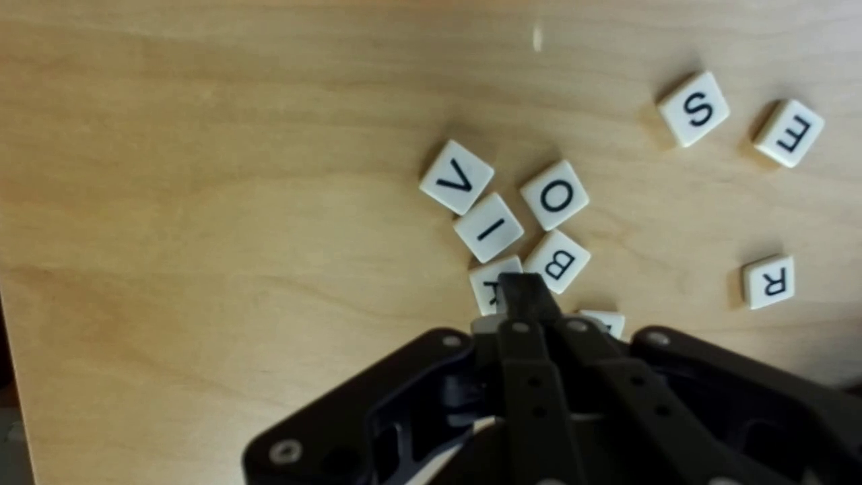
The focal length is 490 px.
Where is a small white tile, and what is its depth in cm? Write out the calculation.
Location: (692, 108)
Opposite edges: (669, 127), (720, 89)
Apparent size = √((720 - 669)² + (127 - 89)²) = 64 px
Actual size ≈ 2.0 cm
Distance = focal length · actual size / apparent size = 490 · 2.0 / 64 = 15.3 cm
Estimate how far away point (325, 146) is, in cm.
15.3
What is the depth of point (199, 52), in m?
0.140
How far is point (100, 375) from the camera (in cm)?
16.8
